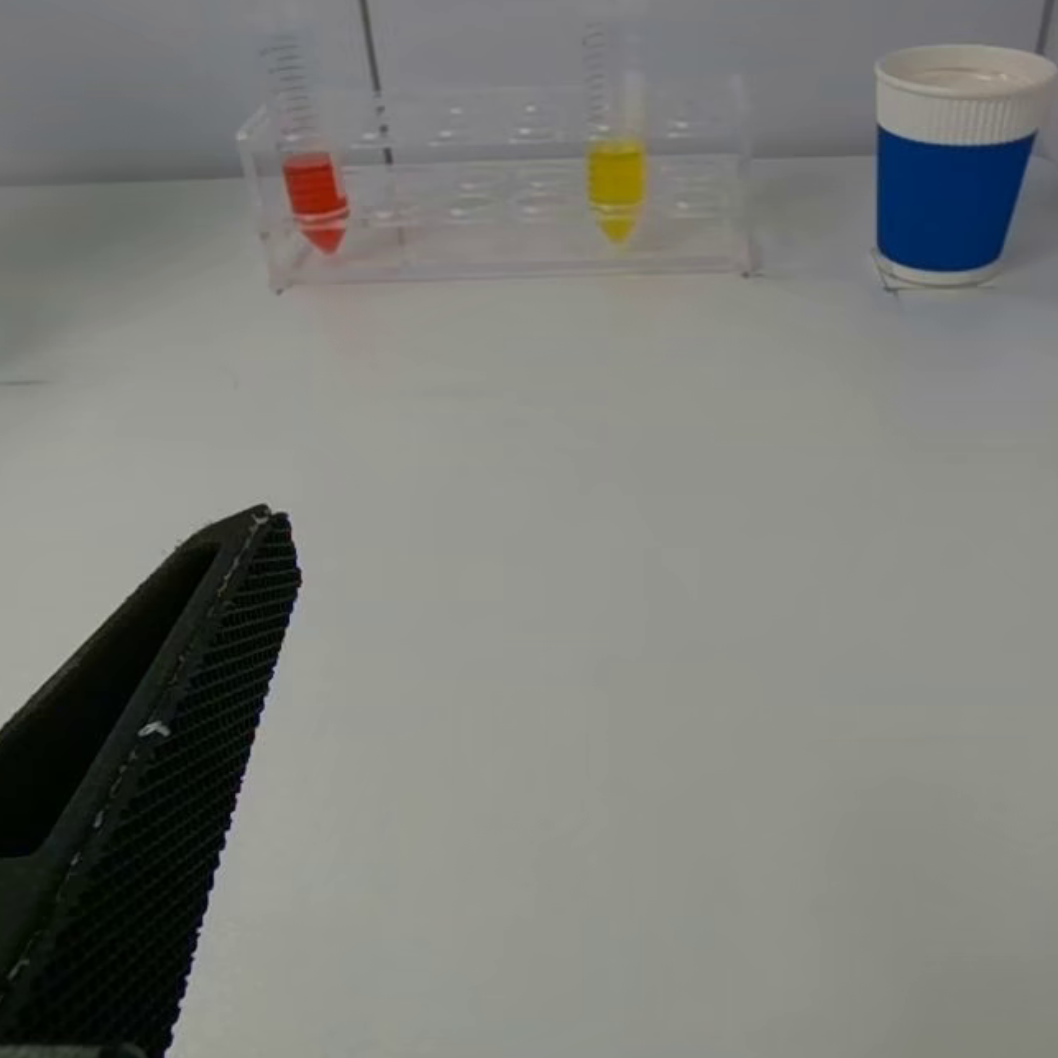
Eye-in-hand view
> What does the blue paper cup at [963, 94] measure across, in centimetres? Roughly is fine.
6 centimetres
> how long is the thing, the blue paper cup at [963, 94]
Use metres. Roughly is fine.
0.11 metres
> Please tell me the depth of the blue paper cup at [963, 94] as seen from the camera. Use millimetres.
440 millimetres
